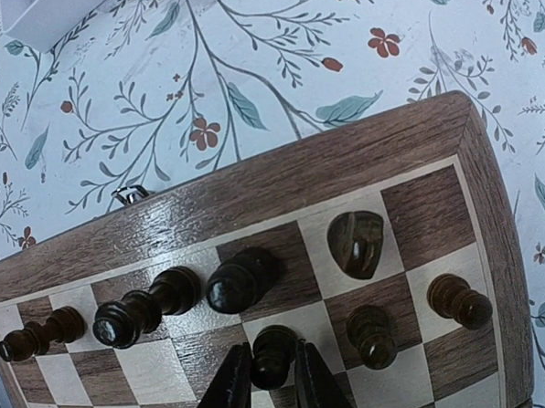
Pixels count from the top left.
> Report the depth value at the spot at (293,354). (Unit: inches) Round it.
approx. 4 in
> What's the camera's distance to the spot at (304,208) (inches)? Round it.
approx. 4 in
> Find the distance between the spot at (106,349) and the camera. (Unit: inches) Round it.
approx. 4 in
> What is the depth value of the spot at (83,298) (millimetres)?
approx. 116 mm
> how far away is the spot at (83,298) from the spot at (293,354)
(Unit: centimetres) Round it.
approx. 9 cm
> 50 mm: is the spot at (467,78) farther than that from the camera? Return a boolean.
true
